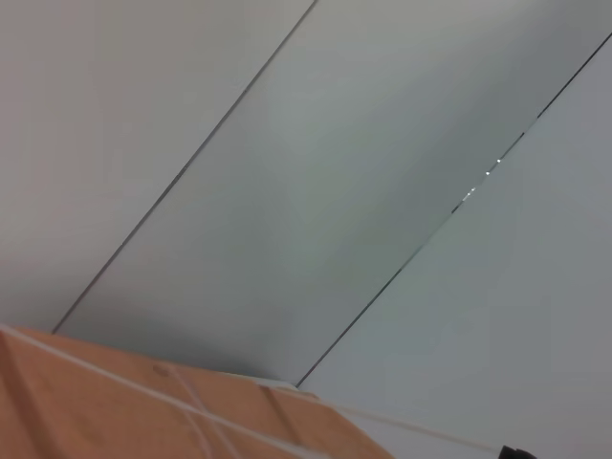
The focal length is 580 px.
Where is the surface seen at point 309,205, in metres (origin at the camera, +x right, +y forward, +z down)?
(0.012, 0.729, -0.034)

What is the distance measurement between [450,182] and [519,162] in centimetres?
9.4

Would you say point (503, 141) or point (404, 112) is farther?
point (503, 141)

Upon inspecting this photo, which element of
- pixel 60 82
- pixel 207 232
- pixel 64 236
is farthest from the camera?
pixel 207 232

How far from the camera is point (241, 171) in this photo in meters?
0.666

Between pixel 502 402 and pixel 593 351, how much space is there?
4.82 inches

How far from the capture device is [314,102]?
66.1 centimetres

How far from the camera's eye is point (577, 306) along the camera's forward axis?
0.712m

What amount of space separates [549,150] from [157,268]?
20.80 inches

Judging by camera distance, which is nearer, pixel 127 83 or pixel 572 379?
pixel 127 83

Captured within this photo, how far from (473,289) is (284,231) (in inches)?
10.52

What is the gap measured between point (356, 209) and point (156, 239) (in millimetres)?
260

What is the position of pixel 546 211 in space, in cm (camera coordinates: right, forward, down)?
(32.0, 76.1, -2.6)

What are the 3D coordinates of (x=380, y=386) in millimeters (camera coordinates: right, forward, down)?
(112, 813, 216)

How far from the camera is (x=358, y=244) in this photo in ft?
2.602

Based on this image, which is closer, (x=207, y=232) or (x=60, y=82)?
(x=60, y=82)

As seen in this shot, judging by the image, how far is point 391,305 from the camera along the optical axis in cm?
83.2

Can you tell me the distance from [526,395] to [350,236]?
0.291 metres

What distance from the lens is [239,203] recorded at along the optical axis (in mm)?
685

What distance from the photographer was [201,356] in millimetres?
777

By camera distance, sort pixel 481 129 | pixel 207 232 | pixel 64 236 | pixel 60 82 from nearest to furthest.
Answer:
pixel 60 82 → pixel 64 236 → pixel 207 232 → pixel 481 129

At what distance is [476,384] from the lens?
74.7 centimetres

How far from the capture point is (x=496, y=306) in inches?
29.94
